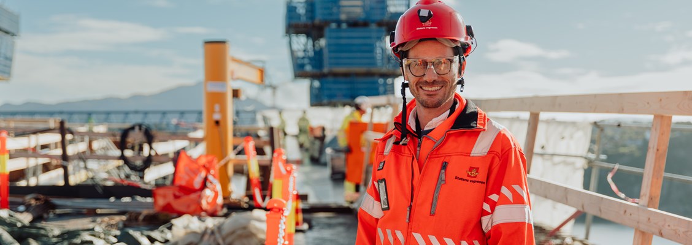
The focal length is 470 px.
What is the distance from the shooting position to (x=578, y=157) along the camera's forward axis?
22.1 feet

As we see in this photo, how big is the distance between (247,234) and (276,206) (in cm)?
228

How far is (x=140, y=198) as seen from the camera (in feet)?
27.7

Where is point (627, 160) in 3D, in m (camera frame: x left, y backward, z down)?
(-7.29, -12.23, 0.98)

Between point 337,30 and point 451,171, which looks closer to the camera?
point 451,171

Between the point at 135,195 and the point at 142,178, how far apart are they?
1.17 meters

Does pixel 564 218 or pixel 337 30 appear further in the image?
pixel 337 30

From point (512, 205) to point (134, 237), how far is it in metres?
4.53

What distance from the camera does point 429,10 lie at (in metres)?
2.17

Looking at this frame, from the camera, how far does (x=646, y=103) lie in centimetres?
267

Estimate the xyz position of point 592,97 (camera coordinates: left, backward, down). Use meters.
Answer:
(-1.65, -3.16, -0.17)

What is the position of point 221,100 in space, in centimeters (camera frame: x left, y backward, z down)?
(239, -909, -43)

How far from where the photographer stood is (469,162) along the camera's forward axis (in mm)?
1953

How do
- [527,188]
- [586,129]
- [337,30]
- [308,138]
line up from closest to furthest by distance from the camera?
1. [527,188]
2. [586,129]
3. [308,138]
4. [337,30]

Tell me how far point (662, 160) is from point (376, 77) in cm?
4817

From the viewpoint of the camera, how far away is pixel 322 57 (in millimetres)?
50844

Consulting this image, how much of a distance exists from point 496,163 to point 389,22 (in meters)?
50.2

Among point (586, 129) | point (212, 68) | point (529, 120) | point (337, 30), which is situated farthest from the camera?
point (337, 30)

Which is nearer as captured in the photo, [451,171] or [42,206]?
[451,171]

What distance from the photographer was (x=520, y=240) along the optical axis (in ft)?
6.05

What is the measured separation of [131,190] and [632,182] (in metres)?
13.9

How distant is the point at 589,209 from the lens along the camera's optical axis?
304 cm

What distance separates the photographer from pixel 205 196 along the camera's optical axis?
23.3 ft
